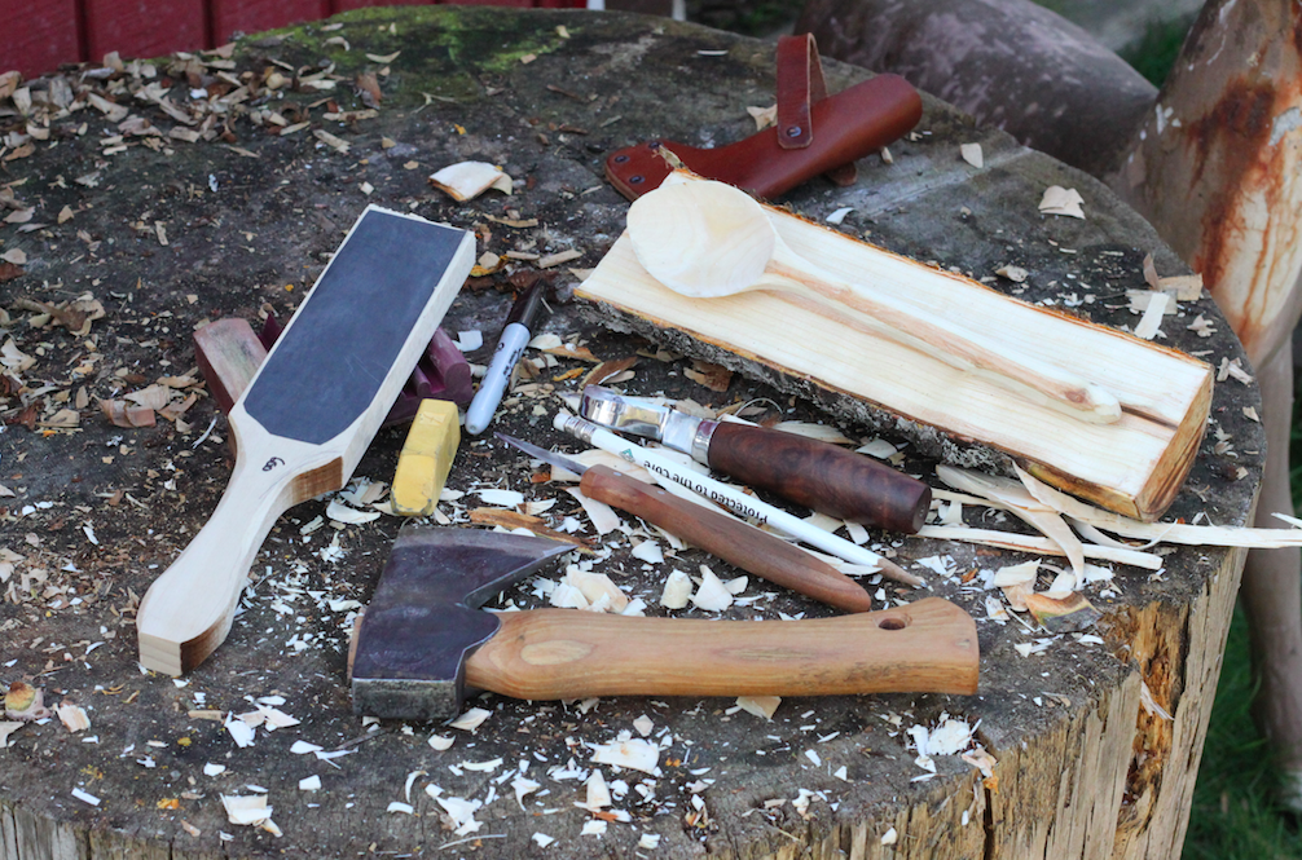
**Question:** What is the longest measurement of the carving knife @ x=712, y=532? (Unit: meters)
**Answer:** 0.166

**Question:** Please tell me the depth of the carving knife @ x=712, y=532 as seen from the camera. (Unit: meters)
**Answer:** 0.740

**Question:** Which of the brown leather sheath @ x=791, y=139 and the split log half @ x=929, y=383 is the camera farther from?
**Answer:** brown leather sheath

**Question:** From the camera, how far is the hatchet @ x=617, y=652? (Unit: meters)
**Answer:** 0.676

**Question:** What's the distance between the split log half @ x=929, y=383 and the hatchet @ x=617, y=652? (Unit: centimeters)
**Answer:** 20.8

